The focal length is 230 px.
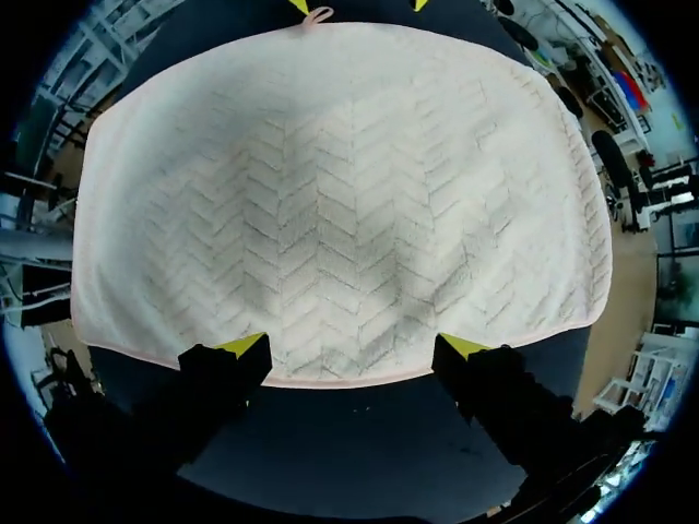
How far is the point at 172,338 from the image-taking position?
140mm

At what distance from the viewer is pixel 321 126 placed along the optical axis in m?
0.15

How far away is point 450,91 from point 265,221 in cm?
19.7

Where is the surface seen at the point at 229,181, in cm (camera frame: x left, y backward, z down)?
(9.4, -14.8, -5.9)

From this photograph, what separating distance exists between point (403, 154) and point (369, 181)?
0.03 meters

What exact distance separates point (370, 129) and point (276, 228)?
0.10 metres

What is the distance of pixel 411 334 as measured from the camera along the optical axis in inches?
5.59

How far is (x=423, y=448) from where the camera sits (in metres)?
0.15

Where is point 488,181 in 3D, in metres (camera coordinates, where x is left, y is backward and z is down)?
(-0.105, -0.152, -0.061)

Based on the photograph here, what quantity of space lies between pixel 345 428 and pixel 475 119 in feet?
0.93

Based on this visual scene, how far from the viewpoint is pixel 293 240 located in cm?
14.6

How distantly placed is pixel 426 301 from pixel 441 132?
5.14 inches

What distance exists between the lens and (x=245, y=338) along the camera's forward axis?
92 mm

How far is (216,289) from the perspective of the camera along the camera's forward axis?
0.14 metres

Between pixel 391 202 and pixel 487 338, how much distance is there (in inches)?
4.86

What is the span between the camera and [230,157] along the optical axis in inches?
5.89

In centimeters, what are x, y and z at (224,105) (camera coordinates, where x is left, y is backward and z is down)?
(12.2, -15.3, -14.4)

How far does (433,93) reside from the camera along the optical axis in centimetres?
15.6
